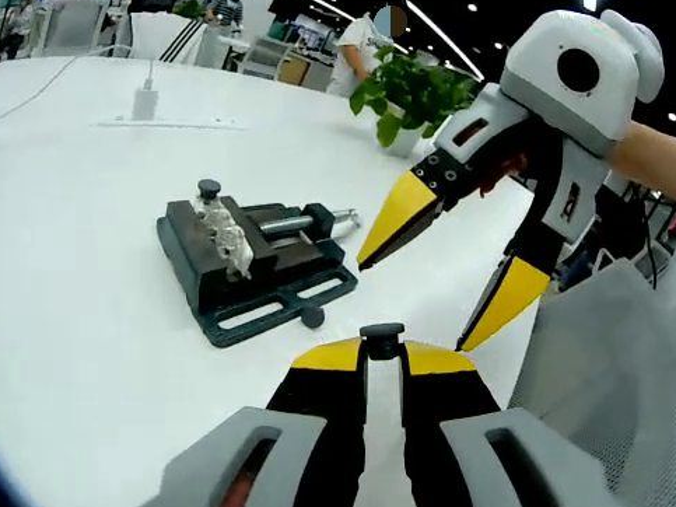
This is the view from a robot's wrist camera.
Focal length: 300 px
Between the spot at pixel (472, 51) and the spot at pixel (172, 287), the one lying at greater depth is the spot at pixel (472, 51).
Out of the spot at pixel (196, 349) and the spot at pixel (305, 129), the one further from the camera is the spot at pixel (305, 129).
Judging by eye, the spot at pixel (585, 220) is 4.2 inches from the camera.
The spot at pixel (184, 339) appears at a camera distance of 6.8 inches.
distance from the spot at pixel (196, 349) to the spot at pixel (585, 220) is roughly 9.2 inches
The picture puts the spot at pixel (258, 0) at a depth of 148.7 inches.
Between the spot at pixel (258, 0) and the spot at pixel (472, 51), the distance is 169.2 inches.
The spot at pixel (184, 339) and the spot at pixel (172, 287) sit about 1.8 inches from each other.
